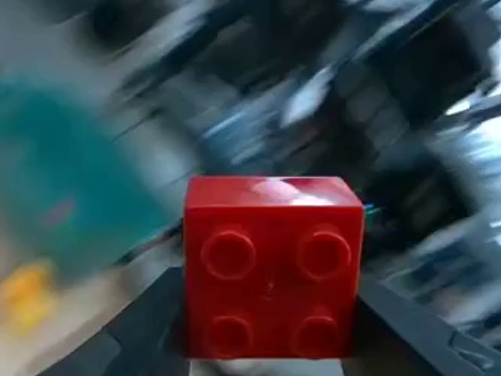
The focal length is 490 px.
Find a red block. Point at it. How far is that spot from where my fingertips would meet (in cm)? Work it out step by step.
Where the fingertips would meet: at (266, 289), depth ≈ 11.0 cm
Red block: at (272, 228), depth ≈ 8.7 cm
Forward = object depth - fingertip depth = 8.7 - 11.0 = -2.3 cm
Right of the fingertips ≈ -0.1 cm
Down from the fingertips ≈ -1.5 cm
Straight-line distance = √(forward² + right² + down²) = √((-2.3)² + (-0.1)² + (-1.5)²) = 2.7 cm
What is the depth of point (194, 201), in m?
0.091
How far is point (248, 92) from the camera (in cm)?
115.5
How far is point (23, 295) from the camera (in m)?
0.516
